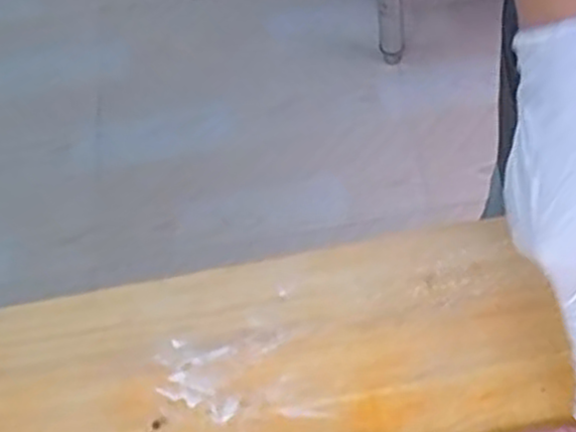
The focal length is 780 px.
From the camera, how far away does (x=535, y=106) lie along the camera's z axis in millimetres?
335

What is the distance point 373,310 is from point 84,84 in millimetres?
1297

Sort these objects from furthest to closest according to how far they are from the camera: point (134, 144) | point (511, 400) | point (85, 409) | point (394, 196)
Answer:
point (134, 144) → point (394, 196) → point (85, 409) → point (511, 400)

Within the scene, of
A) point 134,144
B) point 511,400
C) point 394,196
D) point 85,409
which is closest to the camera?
point 511,400

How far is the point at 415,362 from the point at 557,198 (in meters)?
0.15

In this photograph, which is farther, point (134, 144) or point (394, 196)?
point (134, 144)

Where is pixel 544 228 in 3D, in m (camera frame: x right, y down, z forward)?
(0.110, 0.005, 0.325)

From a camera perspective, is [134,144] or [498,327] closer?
[498,327]

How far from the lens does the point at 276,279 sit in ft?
1.53

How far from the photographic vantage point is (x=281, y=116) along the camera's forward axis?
5.088 feet

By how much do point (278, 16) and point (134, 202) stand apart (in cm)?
51.6

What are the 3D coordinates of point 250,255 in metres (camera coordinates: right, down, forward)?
(-0.064, 0.068, 1.432)

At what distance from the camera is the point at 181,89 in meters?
1.60

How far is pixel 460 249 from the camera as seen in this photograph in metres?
0.46

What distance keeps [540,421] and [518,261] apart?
9.0 centimetres

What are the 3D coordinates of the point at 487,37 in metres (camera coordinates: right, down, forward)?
(0.379, -0.338, 1.428)

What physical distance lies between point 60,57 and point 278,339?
1354 mm

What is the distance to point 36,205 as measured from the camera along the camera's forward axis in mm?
1509

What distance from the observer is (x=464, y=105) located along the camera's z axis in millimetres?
1404

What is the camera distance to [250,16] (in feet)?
5.52

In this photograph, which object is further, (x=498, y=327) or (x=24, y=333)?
(x=24, y=333)

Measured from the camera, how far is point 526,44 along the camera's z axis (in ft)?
1.10

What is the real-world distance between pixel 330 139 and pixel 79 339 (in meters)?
1.07
